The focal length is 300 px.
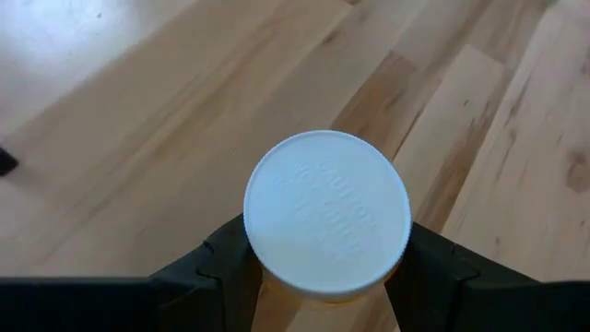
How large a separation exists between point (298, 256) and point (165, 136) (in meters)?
0.13

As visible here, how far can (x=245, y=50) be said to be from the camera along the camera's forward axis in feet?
0.67

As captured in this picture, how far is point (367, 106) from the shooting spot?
0.20m

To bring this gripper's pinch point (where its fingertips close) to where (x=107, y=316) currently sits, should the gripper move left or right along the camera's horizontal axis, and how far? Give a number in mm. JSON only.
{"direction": "left", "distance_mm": 32}

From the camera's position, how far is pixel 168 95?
0.600 ft

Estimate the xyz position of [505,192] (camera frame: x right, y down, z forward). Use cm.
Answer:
(13.0, 1.5, 18.5)

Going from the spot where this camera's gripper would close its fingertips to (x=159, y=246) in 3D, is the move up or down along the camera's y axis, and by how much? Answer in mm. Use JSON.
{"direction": "down", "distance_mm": 20}

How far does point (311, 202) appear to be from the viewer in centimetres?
7.7

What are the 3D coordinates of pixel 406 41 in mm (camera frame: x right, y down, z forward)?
(83, -97, 226)

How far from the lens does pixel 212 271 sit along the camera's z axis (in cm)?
6.0

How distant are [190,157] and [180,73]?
60 mm

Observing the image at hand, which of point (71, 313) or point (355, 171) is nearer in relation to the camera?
point (71, 313)

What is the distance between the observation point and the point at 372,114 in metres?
0.20

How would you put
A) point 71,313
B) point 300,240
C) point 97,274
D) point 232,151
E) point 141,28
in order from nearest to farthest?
point 71,313, point 300,240, point 97,274, point 232,151, point 141,28

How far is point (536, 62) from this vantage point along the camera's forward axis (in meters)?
0.23

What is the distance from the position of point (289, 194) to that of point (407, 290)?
4.1 centimetres

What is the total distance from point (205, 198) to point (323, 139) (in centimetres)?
9.9

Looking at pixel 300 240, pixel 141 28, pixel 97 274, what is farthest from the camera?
pixel 141 28

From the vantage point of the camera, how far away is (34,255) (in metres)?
0.14

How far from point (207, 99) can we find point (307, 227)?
0.452ft

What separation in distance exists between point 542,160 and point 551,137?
0.076 ft

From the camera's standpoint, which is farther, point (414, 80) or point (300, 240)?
point (414, 80)

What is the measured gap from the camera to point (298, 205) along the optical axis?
0.08 meters

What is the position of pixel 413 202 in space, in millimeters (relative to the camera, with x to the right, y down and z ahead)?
(68, 20, 175)

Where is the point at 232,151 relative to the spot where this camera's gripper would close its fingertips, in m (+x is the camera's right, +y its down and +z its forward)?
(-0.047, -0.029, 0.064)

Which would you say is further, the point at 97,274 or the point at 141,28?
the point at 141,28

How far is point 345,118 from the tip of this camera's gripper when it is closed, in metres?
0.10
